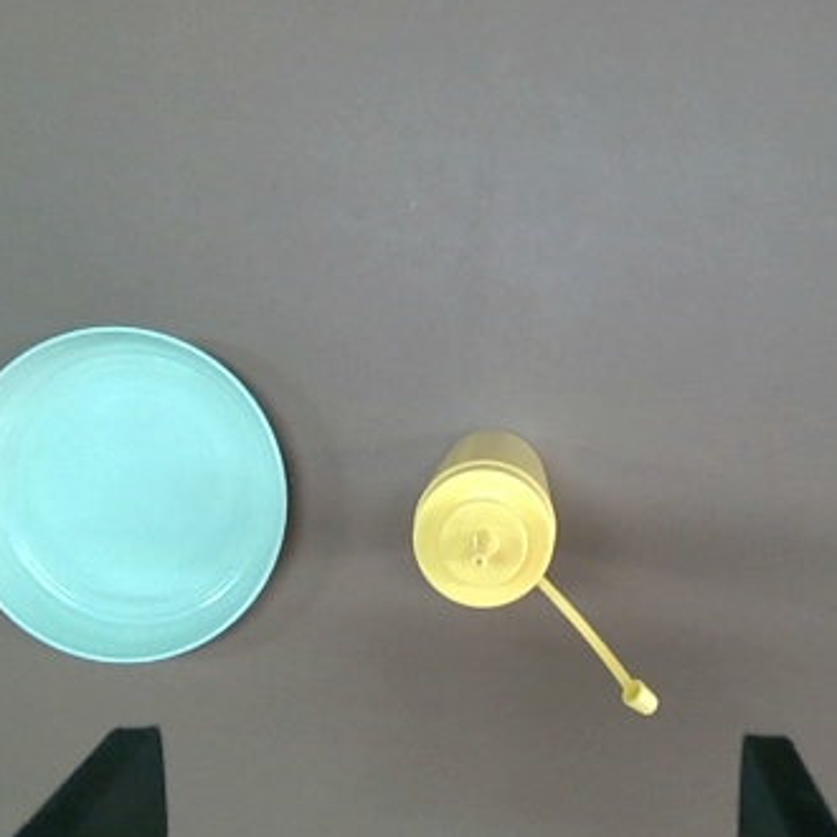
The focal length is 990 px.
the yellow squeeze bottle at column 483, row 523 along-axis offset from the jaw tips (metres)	0.256
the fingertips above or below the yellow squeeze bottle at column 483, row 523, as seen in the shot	below
